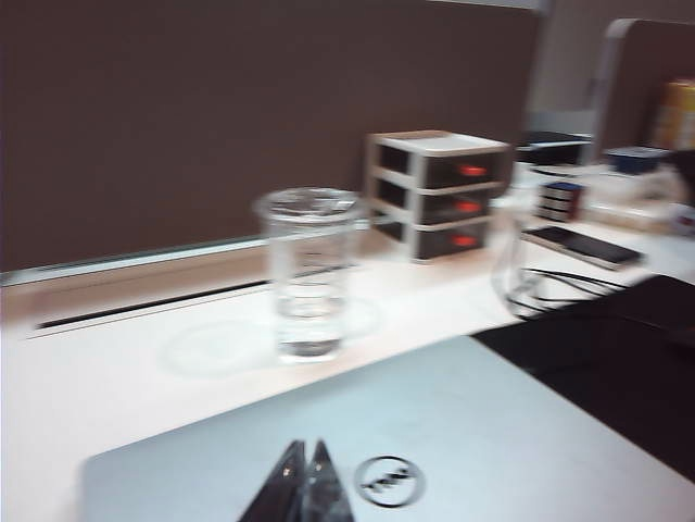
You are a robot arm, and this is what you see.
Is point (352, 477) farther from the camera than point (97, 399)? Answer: No
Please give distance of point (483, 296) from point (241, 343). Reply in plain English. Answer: They're about 11.4 inches apart.
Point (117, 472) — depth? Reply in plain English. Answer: Close to 11.8 inches.
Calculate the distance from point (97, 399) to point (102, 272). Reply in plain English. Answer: 11.1 inches
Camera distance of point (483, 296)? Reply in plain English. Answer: Looks like 23.3 inches.
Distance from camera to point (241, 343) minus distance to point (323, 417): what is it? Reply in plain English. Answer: About 5.1 inches further away.
